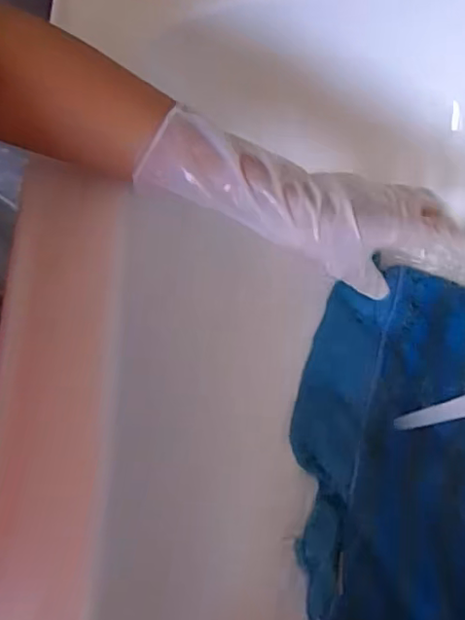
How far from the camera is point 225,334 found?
1.703 feet

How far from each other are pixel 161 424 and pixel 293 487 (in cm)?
11.9

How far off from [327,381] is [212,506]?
13.3 cm

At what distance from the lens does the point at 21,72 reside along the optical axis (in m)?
0.309

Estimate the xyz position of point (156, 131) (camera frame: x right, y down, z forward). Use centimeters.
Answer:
(-4.3, -10.6, 34.5)

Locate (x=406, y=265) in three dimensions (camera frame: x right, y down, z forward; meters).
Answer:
(0.150, -0.040, 0.489)

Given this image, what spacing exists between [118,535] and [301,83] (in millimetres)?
383

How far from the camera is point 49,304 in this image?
0.512m

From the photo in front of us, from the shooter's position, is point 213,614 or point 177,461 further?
point 177,461

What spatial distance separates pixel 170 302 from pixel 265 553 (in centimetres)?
20.7

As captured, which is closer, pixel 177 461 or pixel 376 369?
pixel 376 369

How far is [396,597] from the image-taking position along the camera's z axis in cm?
42.0

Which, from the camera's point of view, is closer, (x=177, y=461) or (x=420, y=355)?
(x=420, y=355)

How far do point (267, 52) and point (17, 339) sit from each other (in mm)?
304

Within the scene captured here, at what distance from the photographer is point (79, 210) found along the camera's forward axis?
19.07 inches

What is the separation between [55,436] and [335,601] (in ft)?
0.804

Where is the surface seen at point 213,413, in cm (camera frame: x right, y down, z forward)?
(-1.1, 8.1, 52.3)

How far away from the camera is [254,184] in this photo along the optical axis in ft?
1.185

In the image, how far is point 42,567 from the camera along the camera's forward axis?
0.491 metres

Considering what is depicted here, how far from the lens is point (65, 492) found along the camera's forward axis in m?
0.510

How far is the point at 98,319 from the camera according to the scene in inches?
20.45
